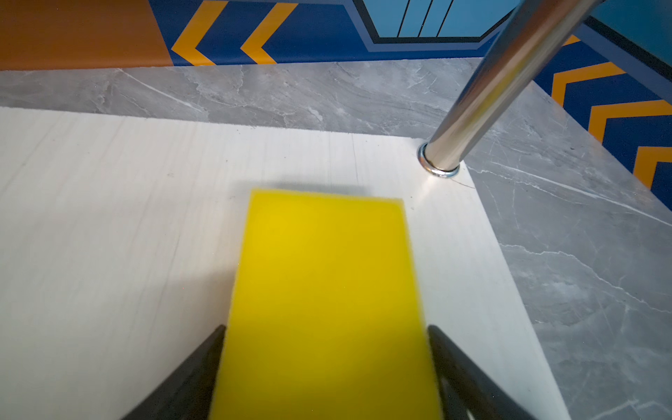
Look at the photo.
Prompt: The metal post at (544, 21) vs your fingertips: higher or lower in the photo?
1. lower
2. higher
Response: 2

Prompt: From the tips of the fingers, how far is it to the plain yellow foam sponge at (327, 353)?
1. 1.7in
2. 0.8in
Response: 2

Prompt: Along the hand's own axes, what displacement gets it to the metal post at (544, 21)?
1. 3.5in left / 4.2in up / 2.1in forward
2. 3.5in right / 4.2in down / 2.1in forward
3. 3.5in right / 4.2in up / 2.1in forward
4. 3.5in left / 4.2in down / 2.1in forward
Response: 3

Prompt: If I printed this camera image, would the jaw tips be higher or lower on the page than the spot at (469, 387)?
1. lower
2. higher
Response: 2

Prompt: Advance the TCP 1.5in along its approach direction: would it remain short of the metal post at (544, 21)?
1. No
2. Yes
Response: 2

